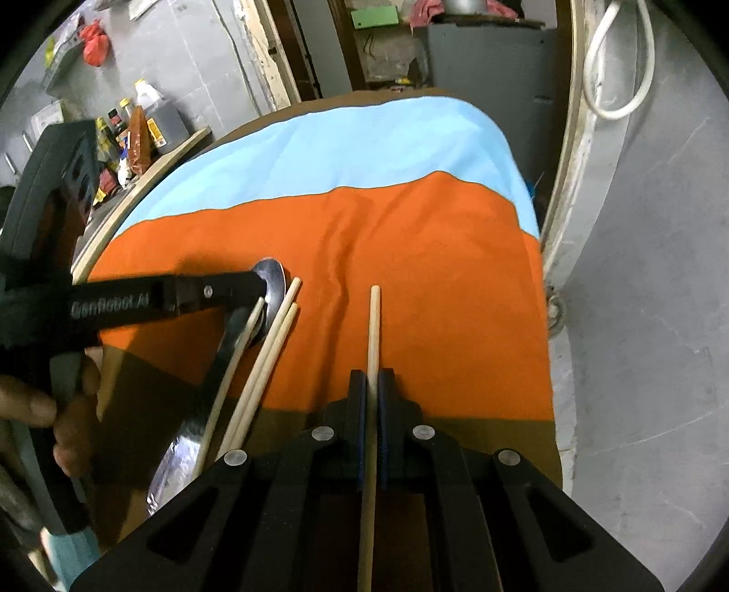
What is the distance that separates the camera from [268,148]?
0.850 feet

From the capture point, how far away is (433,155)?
0.194m

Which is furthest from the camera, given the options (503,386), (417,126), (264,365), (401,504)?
(417,126)

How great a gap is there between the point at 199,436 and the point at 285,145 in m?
0.274

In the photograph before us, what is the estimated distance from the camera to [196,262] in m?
0.195

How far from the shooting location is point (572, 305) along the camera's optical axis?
0.787 meters

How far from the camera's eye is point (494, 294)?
136 mm

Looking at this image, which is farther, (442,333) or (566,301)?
(566,301)

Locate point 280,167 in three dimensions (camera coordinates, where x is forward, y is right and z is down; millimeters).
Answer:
(233, -81, -131)

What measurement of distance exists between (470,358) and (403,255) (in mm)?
69

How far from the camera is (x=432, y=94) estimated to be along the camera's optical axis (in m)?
0.245

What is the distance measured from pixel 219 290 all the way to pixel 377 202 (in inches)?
4.57

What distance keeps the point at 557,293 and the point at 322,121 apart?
100.1 cm

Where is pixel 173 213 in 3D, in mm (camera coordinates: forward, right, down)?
(244, -214, -104)

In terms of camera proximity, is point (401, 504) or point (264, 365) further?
point (264, 365)

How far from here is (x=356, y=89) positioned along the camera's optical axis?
55.80 inches

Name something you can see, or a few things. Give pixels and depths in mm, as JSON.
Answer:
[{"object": "brown cloth", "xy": [506, 437], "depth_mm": 99}]

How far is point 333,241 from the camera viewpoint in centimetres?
17.2
